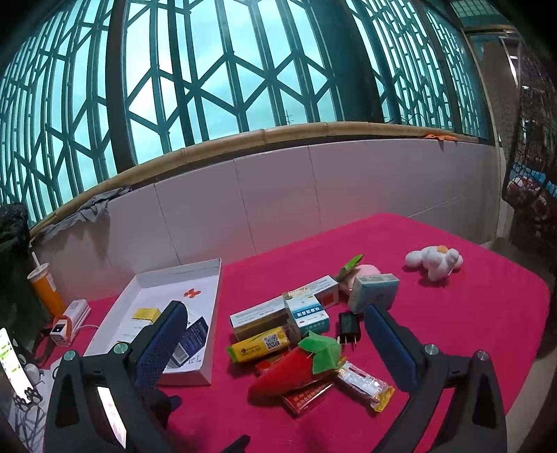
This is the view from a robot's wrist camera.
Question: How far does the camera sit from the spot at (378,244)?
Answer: 0.479 m.

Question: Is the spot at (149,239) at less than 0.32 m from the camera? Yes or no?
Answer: No.

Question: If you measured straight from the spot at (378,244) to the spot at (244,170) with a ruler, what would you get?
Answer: It's about 0.372 m.

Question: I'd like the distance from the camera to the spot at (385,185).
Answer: That's 0.635 m.

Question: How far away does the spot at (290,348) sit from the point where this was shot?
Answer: Depth: 0.250 m.

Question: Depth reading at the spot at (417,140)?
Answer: That's 0.629 m.

